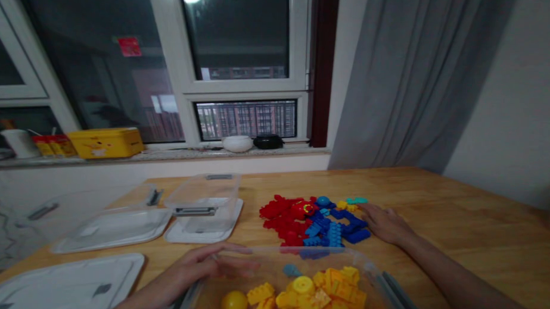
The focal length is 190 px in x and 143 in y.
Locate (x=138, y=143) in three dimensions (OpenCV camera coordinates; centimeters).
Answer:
(-63.8, -6.9, 87.3)

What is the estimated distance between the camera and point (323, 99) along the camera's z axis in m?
0.825

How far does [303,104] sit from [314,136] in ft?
0.754

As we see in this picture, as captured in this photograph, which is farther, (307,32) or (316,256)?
(307,32)

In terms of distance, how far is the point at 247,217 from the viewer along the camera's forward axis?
0.529m

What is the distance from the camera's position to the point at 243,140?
862 mm

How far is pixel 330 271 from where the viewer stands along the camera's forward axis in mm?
277

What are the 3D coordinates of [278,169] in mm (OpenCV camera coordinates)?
(17, 95, 910)

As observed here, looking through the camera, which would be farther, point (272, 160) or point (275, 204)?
point (272, 160)

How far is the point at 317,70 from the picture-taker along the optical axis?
2.599 ft

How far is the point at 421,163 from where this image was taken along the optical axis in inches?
36.50

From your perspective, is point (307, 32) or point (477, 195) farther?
point (307, 32)

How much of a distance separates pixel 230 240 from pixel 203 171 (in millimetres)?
479

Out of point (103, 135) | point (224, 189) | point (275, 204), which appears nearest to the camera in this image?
point (275, 204)

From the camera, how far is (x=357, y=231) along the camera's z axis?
1.485ft

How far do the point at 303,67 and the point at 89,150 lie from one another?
1.015 meters

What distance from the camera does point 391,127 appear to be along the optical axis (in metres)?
0.845

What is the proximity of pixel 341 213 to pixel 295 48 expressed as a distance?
33.96 inches

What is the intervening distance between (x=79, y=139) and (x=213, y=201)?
65.3 centimetres

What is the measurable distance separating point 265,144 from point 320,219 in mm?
510

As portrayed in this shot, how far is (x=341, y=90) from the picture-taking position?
802 millimetres

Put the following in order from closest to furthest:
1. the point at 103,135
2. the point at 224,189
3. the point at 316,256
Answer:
the point at 316,256 < the point at 224,189 < the point at 103,135

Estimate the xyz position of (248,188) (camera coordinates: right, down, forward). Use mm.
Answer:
(-106, 181, 742)
